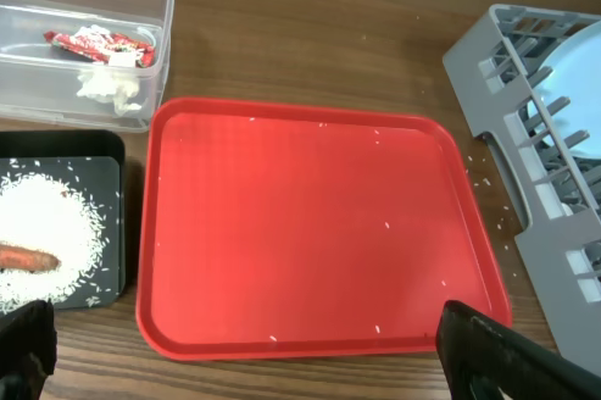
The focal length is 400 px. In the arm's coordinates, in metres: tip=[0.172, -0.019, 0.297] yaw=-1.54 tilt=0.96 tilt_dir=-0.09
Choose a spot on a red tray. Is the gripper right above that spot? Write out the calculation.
Red tray: at (315, 242)
Where the gripper would land: (187, 373)
Error right in the picture ~ 0.132 m
Error up in the picture ~ 0.138 m
Picture right, in the arm's axes = (cos(yaw), sin(yaw)) = (cos(-1.54), sin(-1.54)) = (0.031, -1.000)
Picture up, in the arm's axes = (-sin(yaw), cos(yaw)) = (1.000, 0.031)
Move = error right * picture right + error up * picture up = 0.132 * (0.031, -1.000) + 0.138 * (1.000, 0.031) = (0.142, -0.128) m
Goal = tip + move = (0.172, -0.019) + (0.142, -0.128) = (0.314, -0.147) m
Length of the move = sqrt(0.142**2 + (-0.128)**2) = 0.191 m
Lined up (within 0.02 m)? 0.191 >= 0.02, so no
